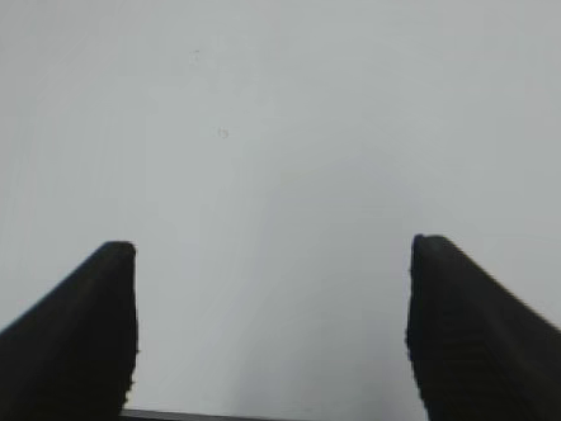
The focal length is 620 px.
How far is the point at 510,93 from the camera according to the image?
17.62 inches

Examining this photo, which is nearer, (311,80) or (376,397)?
(376,397)

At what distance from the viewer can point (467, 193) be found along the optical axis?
0.401 m

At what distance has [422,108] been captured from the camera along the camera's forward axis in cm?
43.9

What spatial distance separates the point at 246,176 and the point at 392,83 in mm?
136

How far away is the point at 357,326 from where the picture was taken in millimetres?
353

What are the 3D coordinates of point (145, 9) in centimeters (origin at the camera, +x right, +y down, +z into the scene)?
(-10.9, -16.2, 49.0)

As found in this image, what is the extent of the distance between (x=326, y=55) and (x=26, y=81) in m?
0.221

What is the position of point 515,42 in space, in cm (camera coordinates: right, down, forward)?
(18.3, -13.1, 47.6)

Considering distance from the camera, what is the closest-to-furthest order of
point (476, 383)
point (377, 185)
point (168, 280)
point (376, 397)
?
point (476, 383) → point (376, 397) → point (168, 280) → point (377, 185)

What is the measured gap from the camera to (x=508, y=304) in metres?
0.093

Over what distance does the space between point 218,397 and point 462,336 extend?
0.256m

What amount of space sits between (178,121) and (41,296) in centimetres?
14.5

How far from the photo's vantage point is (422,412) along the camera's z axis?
1.082 feet

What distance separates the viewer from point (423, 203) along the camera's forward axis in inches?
15.62

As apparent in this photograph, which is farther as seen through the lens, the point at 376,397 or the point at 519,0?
the point at 519,0

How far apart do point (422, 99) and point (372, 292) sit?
158mm

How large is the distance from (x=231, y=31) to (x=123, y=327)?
1.326ft

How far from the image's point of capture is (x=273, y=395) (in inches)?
13.11

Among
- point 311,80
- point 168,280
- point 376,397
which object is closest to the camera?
point 376,397

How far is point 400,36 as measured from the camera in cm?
47.9

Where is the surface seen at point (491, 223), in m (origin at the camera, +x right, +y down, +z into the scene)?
(0.131, 0.008, 0.389)

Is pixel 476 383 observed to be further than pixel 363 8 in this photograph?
No
